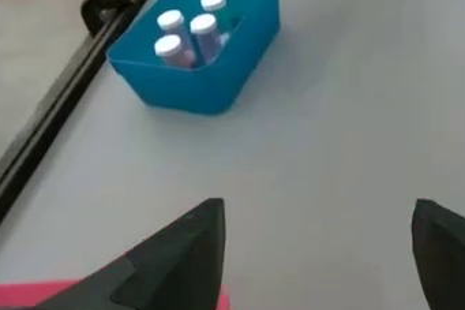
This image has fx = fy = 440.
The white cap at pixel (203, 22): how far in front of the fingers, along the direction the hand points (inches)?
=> 15.2 inches.
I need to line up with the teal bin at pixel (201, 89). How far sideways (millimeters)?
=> Left 89 millimeters.
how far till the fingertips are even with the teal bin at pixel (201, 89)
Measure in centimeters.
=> 33.2 centimeters.
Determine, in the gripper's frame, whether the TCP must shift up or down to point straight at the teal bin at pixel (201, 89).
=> Down.
